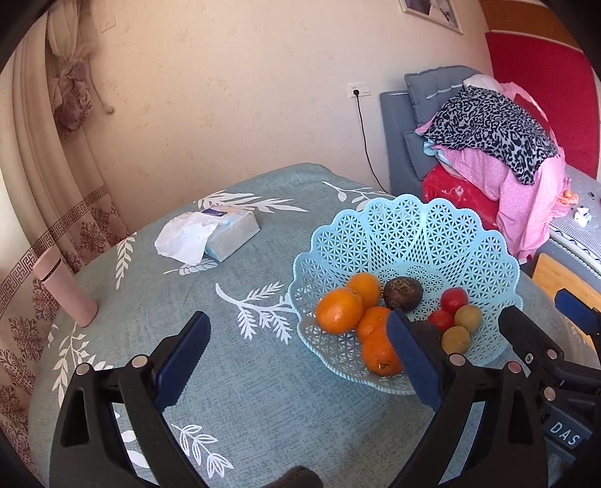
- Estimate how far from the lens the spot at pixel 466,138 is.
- ~920 mm
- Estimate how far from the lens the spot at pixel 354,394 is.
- ~159 mm
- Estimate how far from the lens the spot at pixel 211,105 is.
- ~920 mm
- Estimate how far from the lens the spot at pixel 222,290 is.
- ~293 mm
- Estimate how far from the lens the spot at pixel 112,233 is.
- ~868 mm
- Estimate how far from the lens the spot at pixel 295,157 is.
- ~1232 mm
